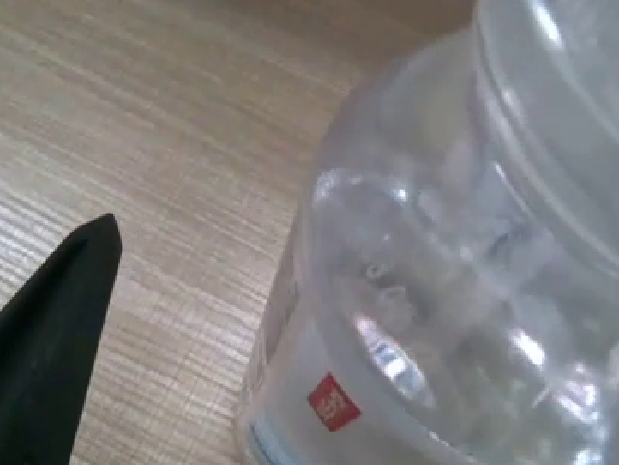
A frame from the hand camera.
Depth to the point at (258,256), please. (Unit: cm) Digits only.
22.7

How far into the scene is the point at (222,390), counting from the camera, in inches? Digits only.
8.0

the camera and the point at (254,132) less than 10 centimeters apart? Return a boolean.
False

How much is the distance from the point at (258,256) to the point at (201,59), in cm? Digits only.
10.1

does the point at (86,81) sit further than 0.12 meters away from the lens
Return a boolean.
True

